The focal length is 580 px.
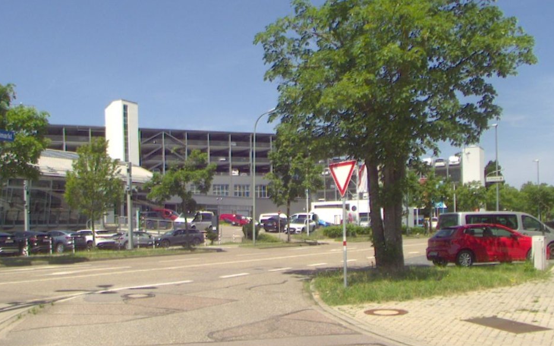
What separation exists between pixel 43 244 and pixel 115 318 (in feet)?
88.4

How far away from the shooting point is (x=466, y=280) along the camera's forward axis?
46.4 ft

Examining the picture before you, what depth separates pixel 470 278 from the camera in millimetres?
14553

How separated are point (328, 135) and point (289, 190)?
2974 cm

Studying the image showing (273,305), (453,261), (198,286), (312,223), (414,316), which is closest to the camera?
(414,316)

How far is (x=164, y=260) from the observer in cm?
2710

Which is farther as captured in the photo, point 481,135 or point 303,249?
point 303,249

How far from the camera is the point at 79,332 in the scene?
27.7ft

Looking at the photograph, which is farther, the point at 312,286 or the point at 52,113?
the point at 52,113

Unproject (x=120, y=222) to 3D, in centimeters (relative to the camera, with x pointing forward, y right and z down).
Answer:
(5390, -1479, 447)

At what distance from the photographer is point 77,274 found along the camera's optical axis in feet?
64.0

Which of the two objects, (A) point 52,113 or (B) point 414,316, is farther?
(A) point 52,113

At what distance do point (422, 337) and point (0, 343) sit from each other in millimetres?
6031

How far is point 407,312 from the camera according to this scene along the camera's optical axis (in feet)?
35.1

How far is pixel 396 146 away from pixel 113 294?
300 inches

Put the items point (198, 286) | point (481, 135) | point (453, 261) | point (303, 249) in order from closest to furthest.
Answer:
point (198, 286) → point (481, 135) → point (453, 261) → point (303, 249)

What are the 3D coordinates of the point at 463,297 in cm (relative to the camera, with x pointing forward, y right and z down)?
(1233, 385, 249)

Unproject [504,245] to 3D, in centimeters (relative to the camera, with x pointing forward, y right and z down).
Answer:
(2005, 753, 236)

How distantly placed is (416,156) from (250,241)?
3348 cm

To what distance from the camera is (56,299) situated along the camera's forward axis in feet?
41.2

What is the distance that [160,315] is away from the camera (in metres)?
10.4

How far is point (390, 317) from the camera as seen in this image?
404 inches

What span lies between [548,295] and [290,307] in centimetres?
526
